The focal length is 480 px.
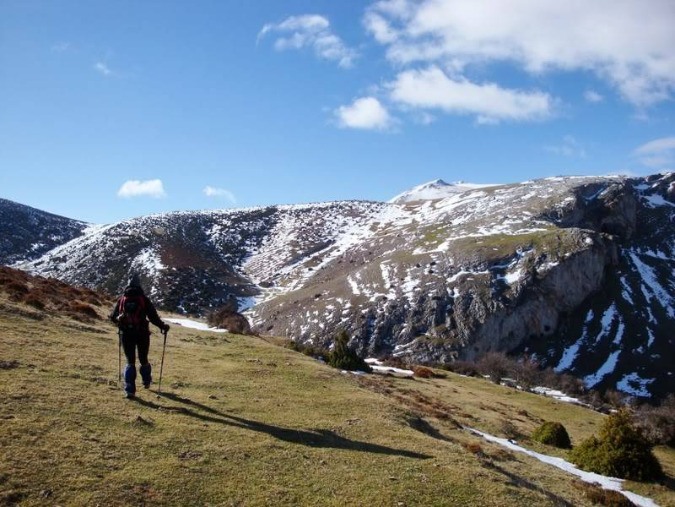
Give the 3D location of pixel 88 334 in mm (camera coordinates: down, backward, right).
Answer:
(4095, -24250, -12671)

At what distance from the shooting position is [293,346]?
147ft

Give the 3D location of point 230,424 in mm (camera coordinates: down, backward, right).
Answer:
(5220, -14578, -3261)

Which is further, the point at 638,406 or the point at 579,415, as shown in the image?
the point at 638,406

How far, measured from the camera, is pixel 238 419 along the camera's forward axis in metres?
15.4

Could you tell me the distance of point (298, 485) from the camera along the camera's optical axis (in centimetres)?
1123

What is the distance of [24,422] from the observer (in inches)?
447

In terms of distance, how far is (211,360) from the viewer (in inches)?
1012

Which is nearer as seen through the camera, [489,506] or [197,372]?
[489,506]

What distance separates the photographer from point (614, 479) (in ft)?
69.7

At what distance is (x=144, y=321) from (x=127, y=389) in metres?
2.14

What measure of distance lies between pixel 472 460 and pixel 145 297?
39.9ft

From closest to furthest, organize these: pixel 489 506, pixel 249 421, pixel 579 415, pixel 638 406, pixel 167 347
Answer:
pixel 489 506
pixel 249 421
pixel 167 347
pixel 579 415
pixel 638 406

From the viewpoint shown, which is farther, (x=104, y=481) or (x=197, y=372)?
(x=197, y=372)

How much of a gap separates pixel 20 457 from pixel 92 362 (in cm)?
933

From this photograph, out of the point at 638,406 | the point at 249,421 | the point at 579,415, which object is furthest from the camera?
the point at 638,406

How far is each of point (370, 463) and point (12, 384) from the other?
10420 millimetres

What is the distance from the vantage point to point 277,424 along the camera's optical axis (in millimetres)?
15578

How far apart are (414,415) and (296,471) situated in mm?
10831

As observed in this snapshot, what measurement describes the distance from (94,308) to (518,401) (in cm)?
3595

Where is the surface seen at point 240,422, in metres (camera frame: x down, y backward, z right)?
(5.33, -15.02, -3.04)

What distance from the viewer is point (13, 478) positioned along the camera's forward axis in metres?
9.00

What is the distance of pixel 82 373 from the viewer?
55.0ft
